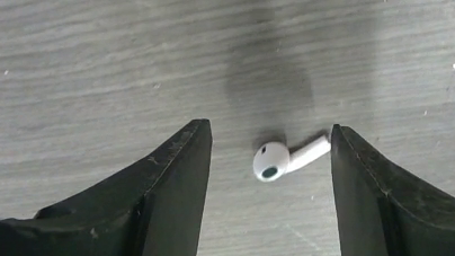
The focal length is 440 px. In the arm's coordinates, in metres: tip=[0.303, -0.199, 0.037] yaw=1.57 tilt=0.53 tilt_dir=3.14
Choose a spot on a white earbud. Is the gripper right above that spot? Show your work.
White earbud: at (273, 162)
Spot straight below the gripper: (269, 104)
Offset right in the image ≈ 0.002 m
Offset up in the image ≈ -0.024 m
Image right, in the arm's axes = (cos(yaw), sin(yaw)) = (cos(1.57), sin(1.57)) = (0.001, 1.000)
Image up, in the arm's axes = (-sin(yaw), cos(yaw)) = (-1.000, 0.001)
Move = offset right × image right + offset up × image up = 0.002 × (0.001, 1.000) + (-0.024) × (-1.000, 0.001) = (0.024, 0.002) m
New position = tip + move = (0.303, -0.199) + (0.024, 0.002) = (0.327, -0.197) m
Length of the move = √(0.024² + 0.002²) = 0.024 m
Lined up (within 0.02 m)? 0.024 ≥ 0.02, so no
